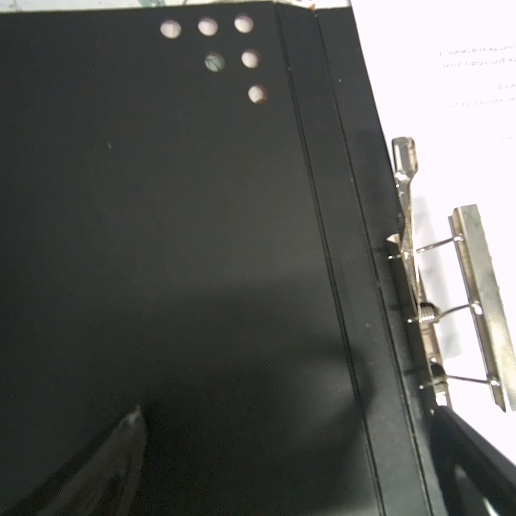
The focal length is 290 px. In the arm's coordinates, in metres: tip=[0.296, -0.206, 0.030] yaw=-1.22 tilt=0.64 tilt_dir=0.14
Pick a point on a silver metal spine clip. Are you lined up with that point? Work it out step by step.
Silver metal spine clip: pixel (422, 314)
Spot straight below the gripper: (279, 411)
Offset right in the picture ≈ 0.055 m
Offset up in the picture ≈ 0.032 m
Picture right, in the arm's axes = (cos(yaw), sin(yaw)) = (cos(-1.22), sin(-1.22)) = (0.344, -0.939)
Picture up, in the arm's axes = (-sin(yaw), cos(yaw)) = (0.939, 0.344)
Move = offset right * picture right + offset up * picture up = 0.055 * (0.344, -0.939) + 0.032 * (0.939, 0.344) = (0.049, -0.041) m
Goal = tip + move = (0.296, -0.206) + (0.049, -0.041) = (0.345, -0.247) m
Length of the move = sqrt(0.049^2 + (-0.041)^2) = 0.064 m
Lined up (within 0.02 m)? 0.064 >= 0.02, so no
